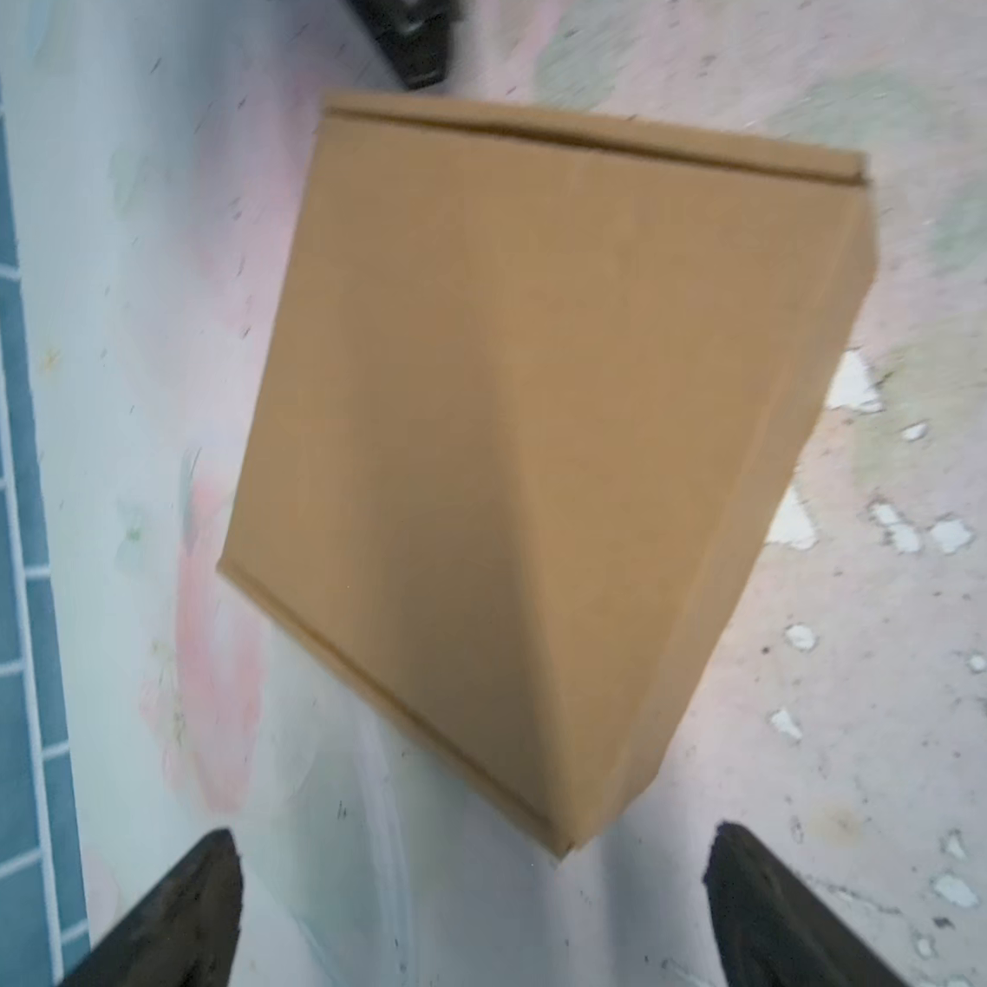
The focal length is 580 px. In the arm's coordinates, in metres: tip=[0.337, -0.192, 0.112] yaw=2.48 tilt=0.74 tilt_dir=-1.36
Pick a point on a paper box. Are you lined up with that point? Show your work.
Paper box: at (514, 442)
Going straight down, the gripper lands at: (586, 748)
Error right in the picture ≈ -0.019 m
Error up in the picture ≈ 0.066 m
Picture right, in the arm's axes = (cos(yaw), sin(yaw)) = (cos(2.48), sin(2.48)) = (-0.789, 0.614)
Picture up, in the arm's axes = (-sin(yaw), cos(yaw)) = (-0.614, -0.789)
Move = error right × picture right + error up × picture up = -0.019 × (-0.789, 0.614) + 0.066 × (-0.614, -0.789) = (-0.026, -0.064) m
New position = tip + move = (0.337, -0.192) + (-0.026, -0.064) = (0.311, -0.256) m
Length of the move = √((-0.026)² + (-0.064)²) = 0.069 m
Lined up (within 0.02 m)? 0.069 ≥ 0.02, so no
